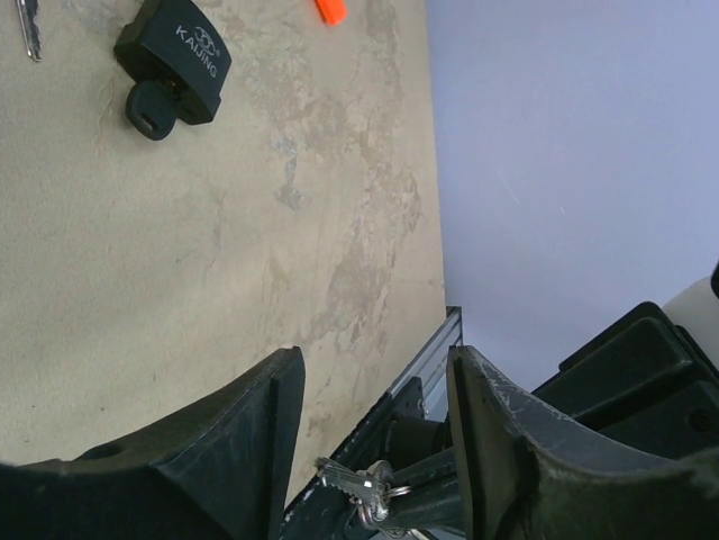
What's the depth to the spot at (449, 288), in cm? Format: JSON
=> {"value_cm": 77.6}
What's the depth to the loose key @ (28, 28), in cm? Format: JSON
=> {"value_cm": 22.4}
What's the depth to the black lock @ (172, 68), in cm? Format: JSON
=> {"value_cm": 25.4}
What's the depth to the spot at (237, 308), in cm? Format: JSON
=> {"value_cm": 34.4}
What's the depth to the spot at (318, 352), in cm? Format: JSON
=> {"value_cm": 43.4}
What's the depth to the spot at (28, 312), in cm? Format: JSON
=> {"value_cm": 22.7}
